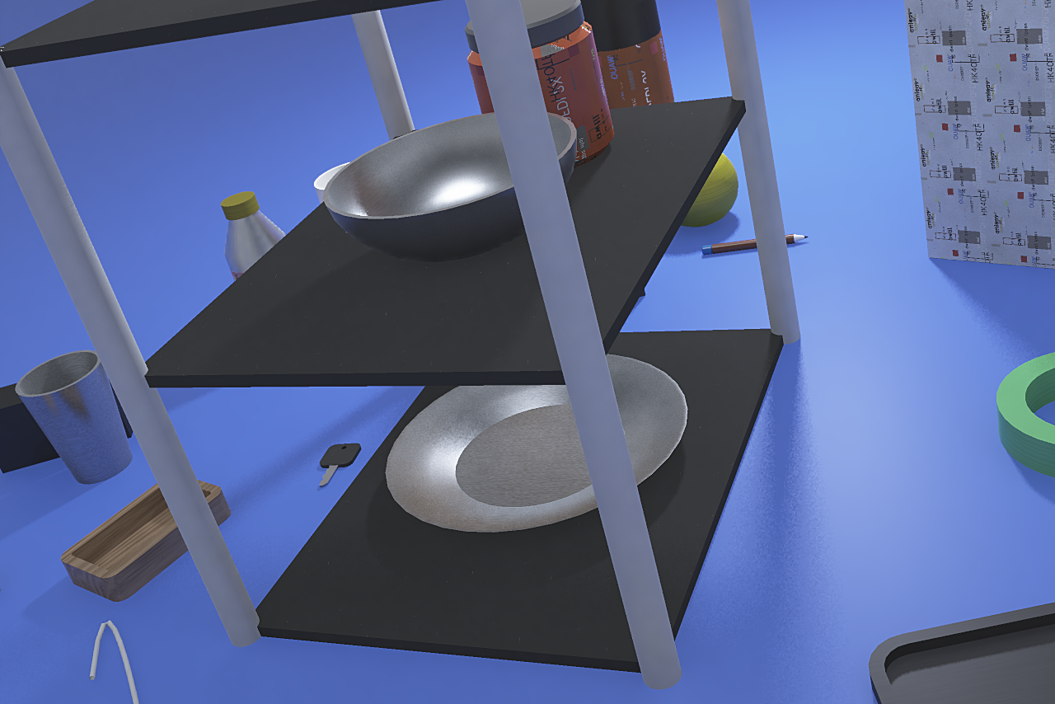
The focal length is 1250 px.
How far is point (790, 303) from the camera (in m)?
0.904
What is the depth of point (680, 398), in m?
0.836
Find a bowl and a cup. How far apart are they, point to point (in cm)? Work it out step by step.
Bowl: pixel (437, 183), depth ≈ 78.2 cm
Cup: pixel (78, 415), depth ≈ 95.0 cm
Gap across the image ≈ 32.5 cm
Depth gap = 95.0 − 78.2 = 16.8 cm
Total distance = √(gap across the image² + depth gap²) = √(32.5² + 16.8²) = 36.6 cm
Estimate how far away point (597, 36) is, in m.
1.148
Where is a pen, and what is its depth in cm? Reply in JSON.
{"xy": [743, 245], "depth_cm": 106.4}
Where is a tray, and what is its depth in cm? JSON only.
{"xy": [133, 545], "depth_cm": 88.7}
